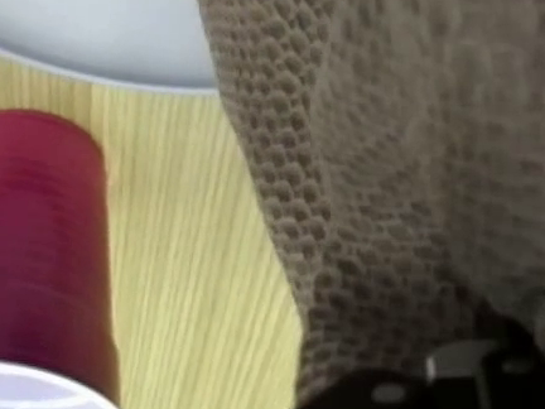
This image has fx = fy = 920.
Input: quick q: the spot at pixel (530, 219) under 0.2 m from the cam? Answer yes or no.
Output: Yes.
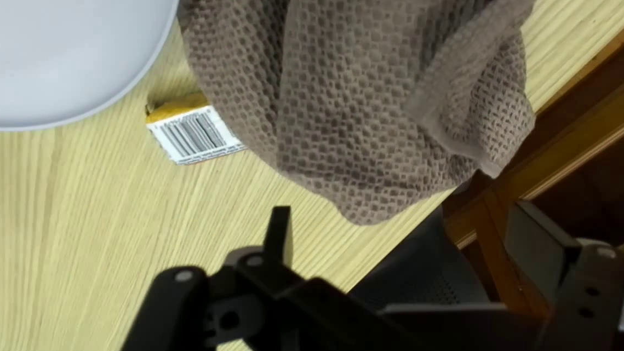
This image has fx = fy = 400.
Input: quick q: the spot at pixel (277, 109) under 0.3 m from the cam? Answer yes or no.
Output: Yes.
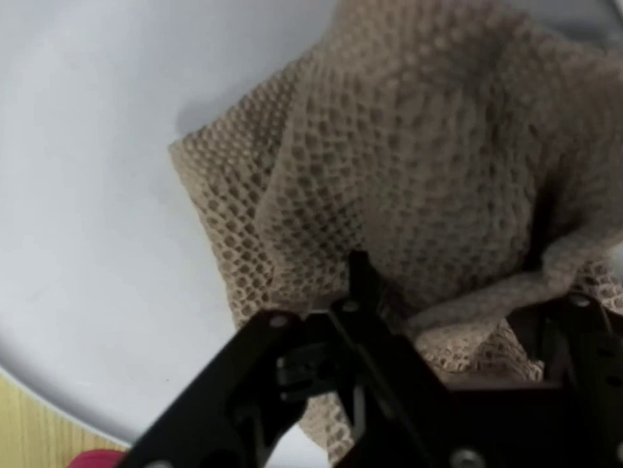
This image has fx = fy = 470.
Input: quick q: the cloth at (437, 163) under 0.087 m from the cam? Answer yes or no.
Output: No.
